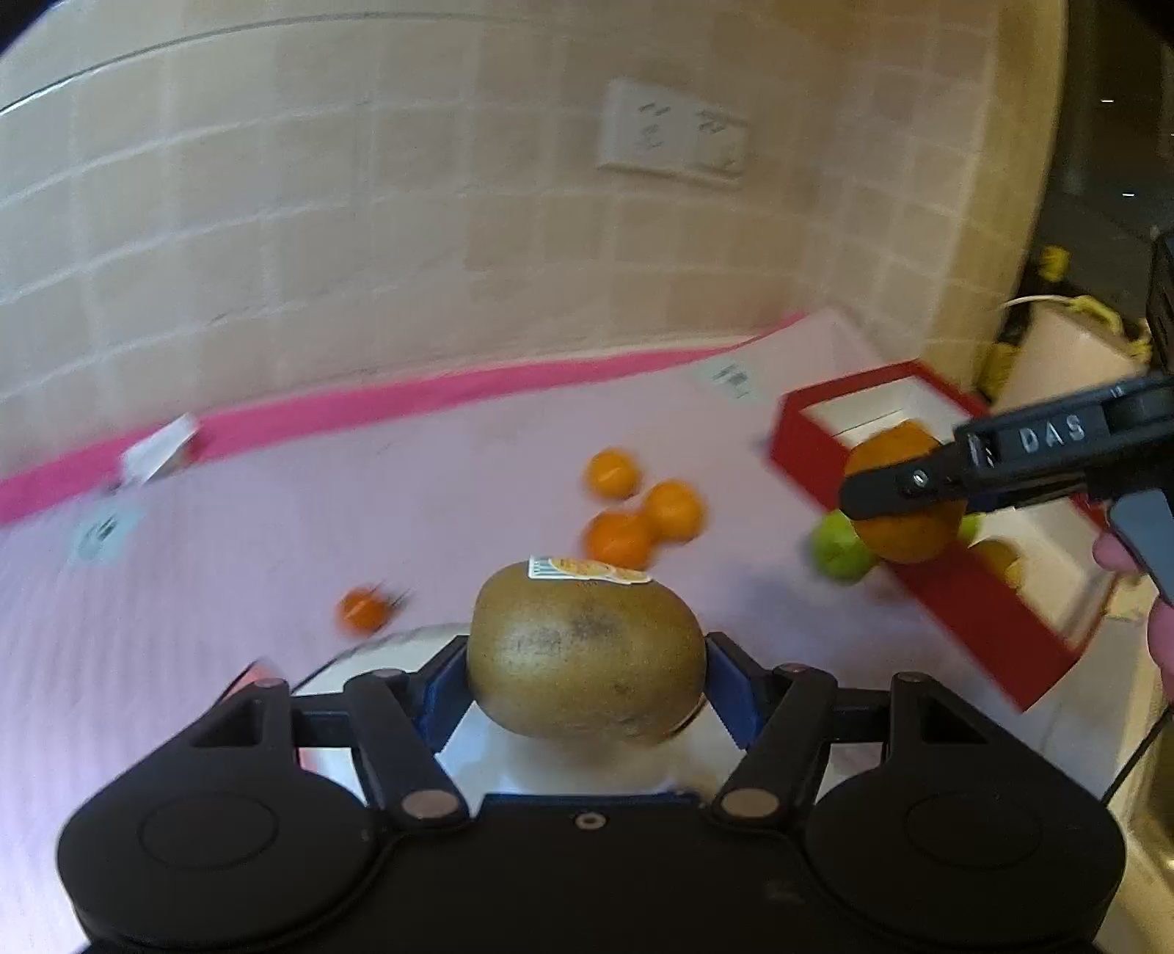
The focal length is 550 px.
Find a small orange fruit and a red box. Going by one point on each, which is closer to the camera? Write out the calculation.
Small orange fruit: at (674, 508), depth ≈ 33.7 cm
Red box: at (1021, 643), depth ≈ 26.2 cm
Compare the depths: 26.2 < 33.7
Closer to the camera: red box
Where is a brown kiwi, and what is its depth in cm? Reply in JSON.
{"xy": [564, 657], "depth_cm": 11.3}
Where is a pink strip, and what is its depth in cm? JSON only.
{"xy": [226, 432], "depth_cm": 34.2}
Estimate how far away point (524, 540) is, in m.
0.332
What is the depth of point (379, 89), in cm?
27.4
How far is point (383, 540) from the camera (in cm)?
31.4
